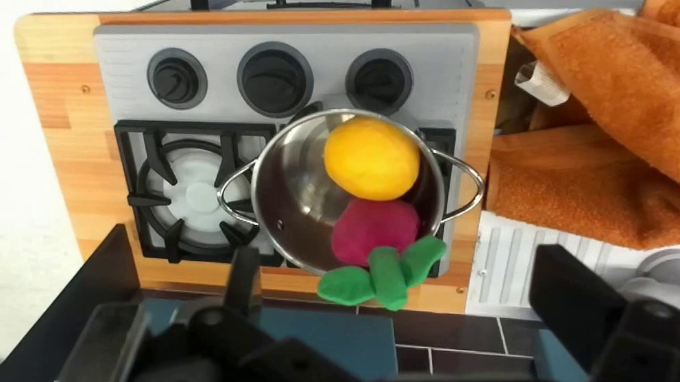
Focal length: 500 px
Quick one: depth of the stove at [328, 61] in cm? Format: JSON
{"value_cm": 36.5}

If I'm looking through this camera, how far away is the plushy at [375, 228] in cm? Format: JSON
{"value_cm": 33.2}

What is the depth value of the surface at [622, 176] in cm? Format: JSON
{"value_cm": 41.1}

The surface at [1, 28]: more than 170 cm from the lens or not? Format: JSON
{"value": false}

